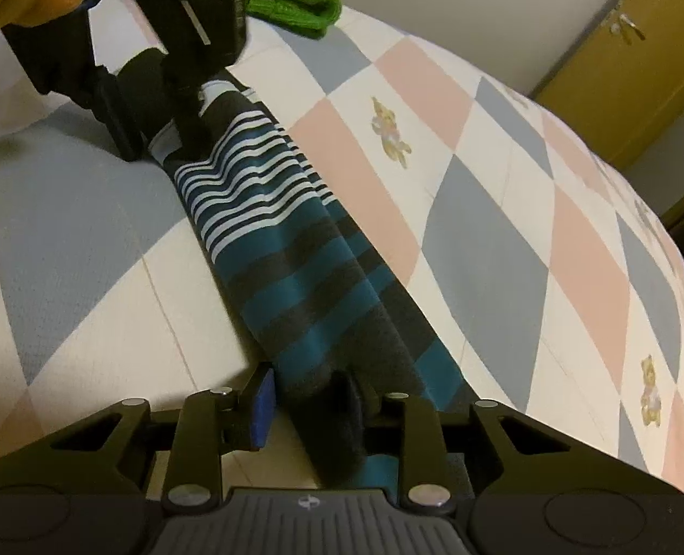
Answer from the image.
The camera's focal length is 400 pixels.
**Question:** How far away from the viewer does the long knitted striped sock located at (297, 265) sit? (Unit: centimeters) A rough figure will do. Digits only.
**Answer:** 17

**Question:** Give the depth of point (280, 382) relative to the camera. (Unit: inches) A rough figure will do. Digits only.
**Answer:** 5

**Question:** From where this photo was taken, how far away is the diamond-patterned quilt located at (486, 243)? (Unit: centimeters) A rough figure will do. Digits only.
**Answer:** 31

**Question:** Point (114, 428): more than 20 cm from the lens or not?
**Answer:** no

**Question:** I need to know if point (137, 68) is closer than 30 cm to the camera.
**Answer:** yes

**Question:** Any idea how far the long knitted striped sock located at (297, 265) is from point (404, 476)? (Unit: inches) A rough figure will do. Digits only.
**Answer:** 5

